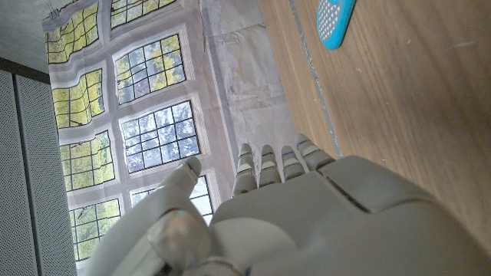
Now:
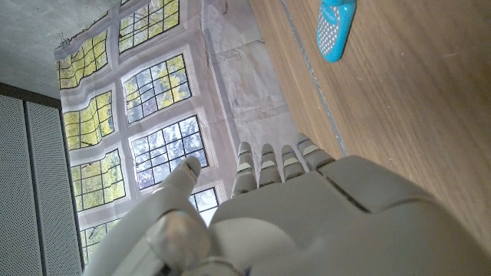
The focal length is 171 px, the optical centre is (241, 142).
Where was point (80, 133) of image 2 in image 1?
[69, 112]
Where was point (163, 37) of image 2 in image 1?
[159, 14]
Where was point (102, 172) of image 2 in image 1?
[92, 153]
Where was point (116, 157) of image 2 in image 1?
[106, 139]
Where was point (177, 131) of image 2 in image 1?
[169, 116]
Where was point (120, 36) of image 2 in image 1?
[112, 10]
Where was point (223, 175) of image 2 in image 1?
[215, 164]
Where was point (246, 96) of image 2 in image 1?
[243, 84]
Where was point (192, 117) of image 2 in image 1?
[186, 102]
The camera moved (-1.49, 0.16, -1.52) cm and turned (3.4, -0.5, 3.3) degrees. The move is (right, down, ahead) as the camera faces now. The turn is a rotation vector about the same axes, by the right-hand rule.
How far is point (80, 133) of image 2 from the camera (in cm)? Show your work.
Match in image 1: (69, 112)
Lens distortion: small
With the camera's turn undone = (69, 112) rotated by (-3.4, 0.5, -3.3) degrees = (72, 132)
Shift in x = 72 - 80 = -8 px, too small to triangulate
Depth ≈ 69.8 cm
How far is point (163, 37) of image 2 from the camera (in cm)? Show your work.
Match in image 1: (159, 14)
Lens distortion: small, but non-square pixels can throw off triangulation
Depth ≈ 64.8 cm
